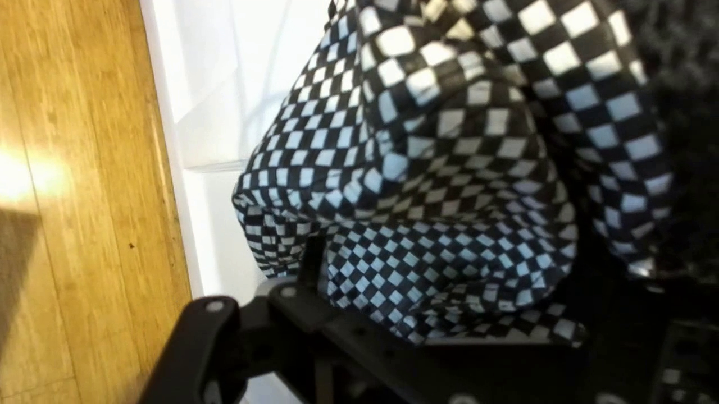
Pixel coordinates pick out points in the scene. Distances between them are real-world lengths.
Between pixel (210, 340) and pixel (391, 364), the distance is 4.2 cm.
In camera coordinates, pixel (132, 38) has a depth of 108.9 cm.
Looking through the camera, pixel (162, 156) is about 113.2 cm away.
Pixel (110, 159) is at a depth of 106.7 cm.
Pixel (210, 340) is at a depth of 9.4 cm.
